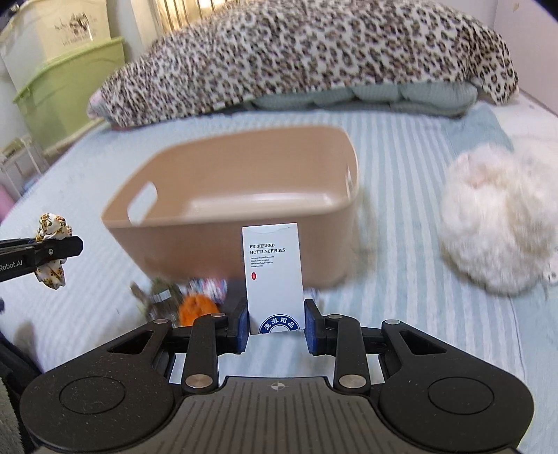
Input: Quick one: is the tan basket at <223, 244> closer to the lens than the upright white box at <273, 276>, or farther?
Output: Farther.
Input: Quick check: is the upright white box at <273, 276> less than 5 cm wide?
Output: Yes.
